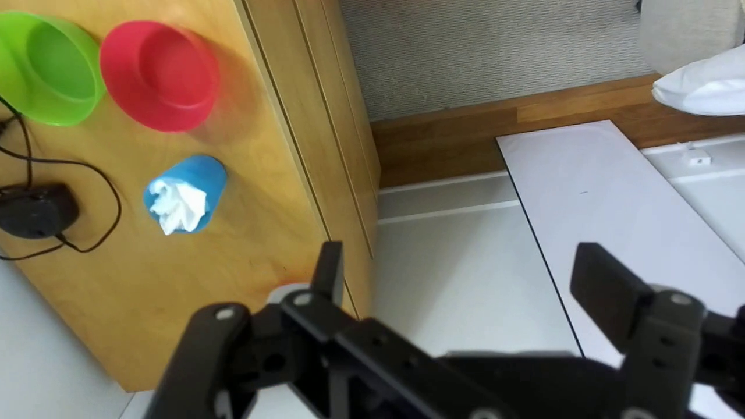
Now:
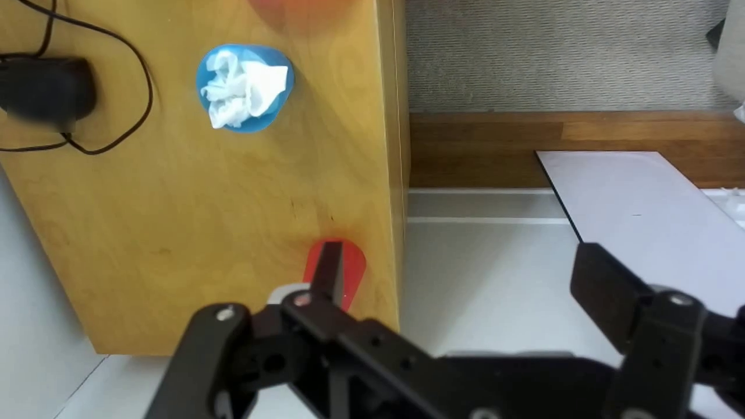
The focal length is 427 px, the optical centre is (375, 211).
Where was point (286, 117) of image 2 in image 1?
[228, 201]
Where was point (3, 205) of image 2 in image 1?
[26, 295]
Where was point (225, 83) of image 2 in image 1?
[167, 200]
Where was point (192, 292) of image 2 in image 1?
hidden
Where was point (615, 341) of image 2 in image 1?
on the gripper
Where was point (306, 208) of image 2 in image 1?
[262, 263]
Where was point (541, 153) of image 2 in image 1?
[500, 139]
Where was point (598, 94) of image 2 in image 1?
[543, 77]
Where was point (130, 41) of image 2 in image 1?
[93, 164]
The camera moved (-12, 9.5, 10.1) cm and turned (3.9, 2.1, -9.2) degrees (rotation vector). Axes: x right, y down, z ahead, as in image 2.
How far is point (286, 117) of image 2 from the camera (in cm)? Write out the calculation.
Same point in image 1: (228, 201)
Lens distortion: small
With the camera's turn undone = (228, 201) rotated by (-3.9, -2.1, 9.2) degrees = (212, 205)
Disparity in y = 205 - 117 = 88 px
Pixels from centre = 205 - 211 = -6 px
Depth = (focal length · move down - pixels from centre · move ahead) / disparity = (427 · 9.5 - (-6) · 10.1) / 88 = (4056.5 - (-60.6)) / 88 = 4117.1 / 88 = 46.8 cm
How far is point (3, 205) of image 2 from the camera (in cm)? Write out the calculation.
Same point in image 1: (26, 295)
Lens distortion: small
With the camera's turn undone = (26, 295) rotated by (-3.9, -2.1, 9.2) degrees = (-17, 268)
Disparity in y = 268 - 205 = 63 px
Pixels from centre = 268 - 211 = 57 px
Depth = (focal length · move down - pixels from centre · move ahead) / disparity = (427 · 9.5 - 57 · 10.1) / 63 = (4056.5 - 575.7) / 63 = 3480.8 / 63 = 55.3 cm
